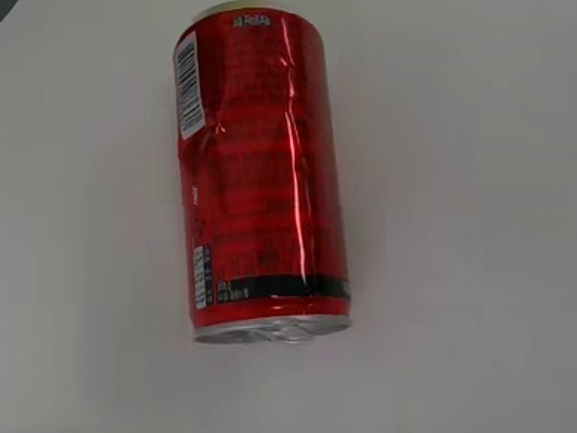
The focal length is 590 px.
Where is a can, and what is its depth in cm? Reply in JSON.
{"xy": [262, 182], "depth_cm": 17.7}
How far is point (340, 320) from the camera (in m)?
0.184
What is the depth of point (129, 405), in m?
0.225
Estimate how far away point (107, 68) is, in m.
0.248
